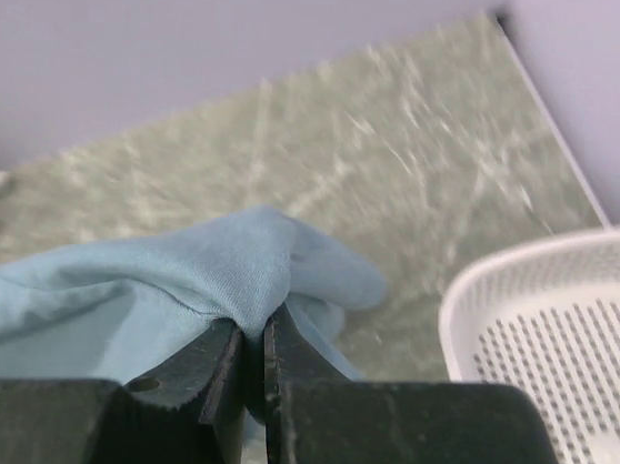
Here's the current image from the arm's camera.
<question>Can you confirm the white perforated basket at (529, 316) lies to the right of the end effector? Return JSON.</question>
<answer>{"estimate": true}</answer>
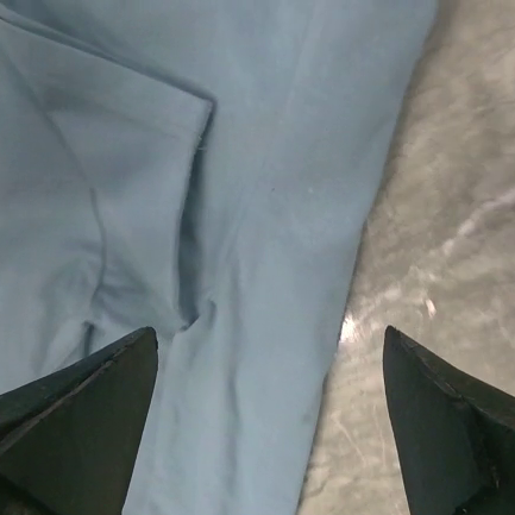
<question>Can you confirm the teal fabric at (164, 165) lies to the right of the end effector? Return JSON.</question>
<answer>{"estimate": false}</answer>
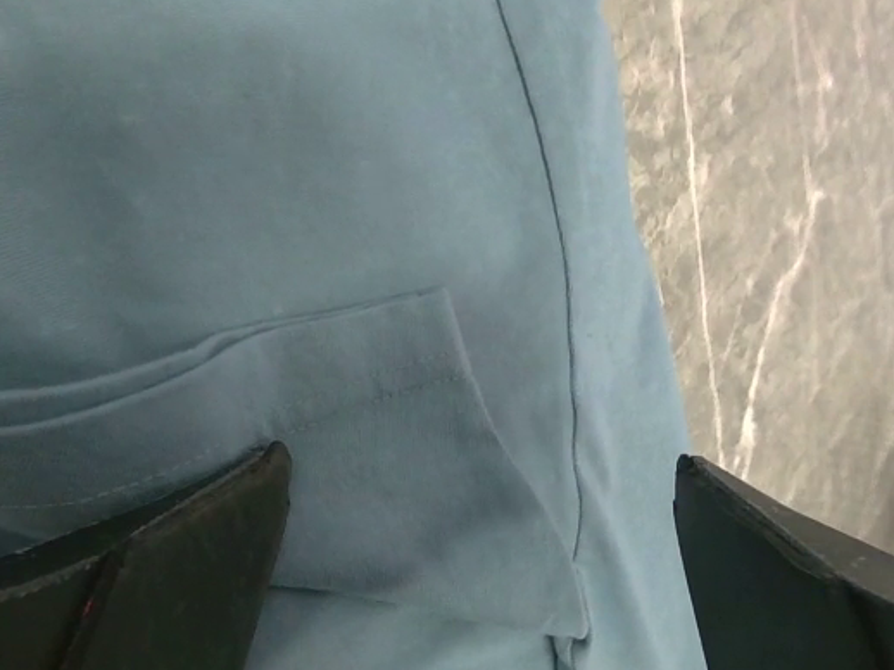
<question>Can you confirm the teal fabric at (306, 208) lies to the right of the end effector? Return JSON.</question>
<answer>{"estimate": false}</answer>
